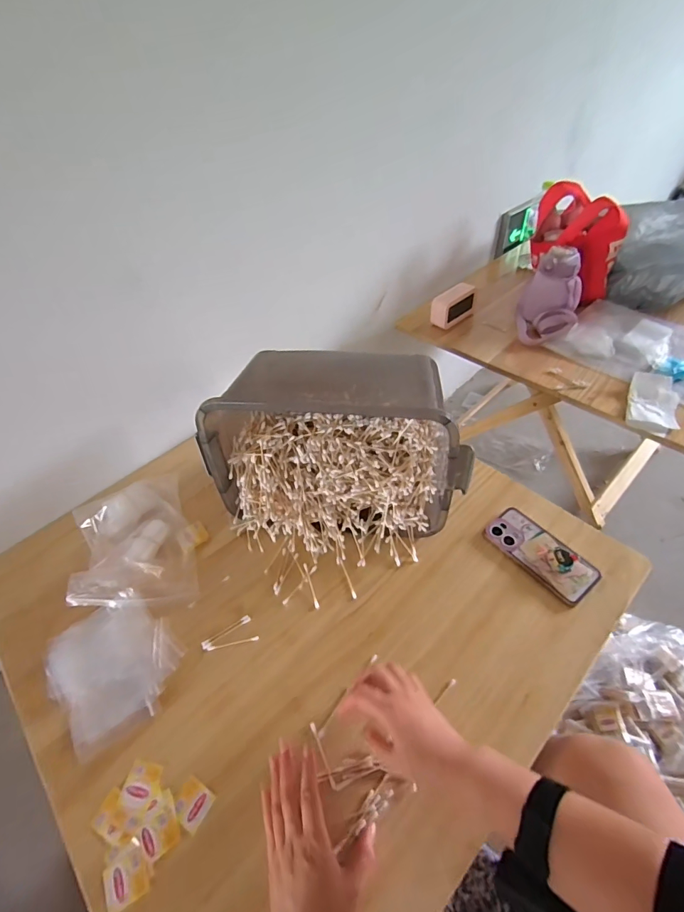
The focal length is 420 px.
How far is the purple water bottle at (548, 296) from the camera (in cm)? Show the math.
Edge pixels: (557, 247), (541, 344)
Real span across the line of sight ≈ 24.1 cm
Apparent span = sqrt((557 - 541)^2 + (344 - 247)^2) = 98 px
Distance from the camera = focal length * real span / apparent span = 420 * 24.1 / 98 = 103.3 cm
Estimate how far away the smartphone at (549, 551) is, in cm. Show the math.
Edge pixels: (496, 517), (589, 592)
Real span across the line of sight ≈ 18.4 cm
Apparent span = sqrt((589 - 496)^2 + (592 - 517)^2) = 119 px
Distance from the camera = focal length * real span / apparent span = 420 * 18.4 / 119 = 64.9 cm
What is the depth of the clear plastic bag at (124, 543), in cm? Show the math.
Edge pixels: (68, 582), (198, 581)
Real span across the line of sight ≈ 21.5 cm
Apparent span = sqrt((198 - 68)^2 + (582 - 581)^2) = 130 px
Distance from the camera = focal length * real span / apparent span = 420 * 21.5 / 130 = 69.5 cm
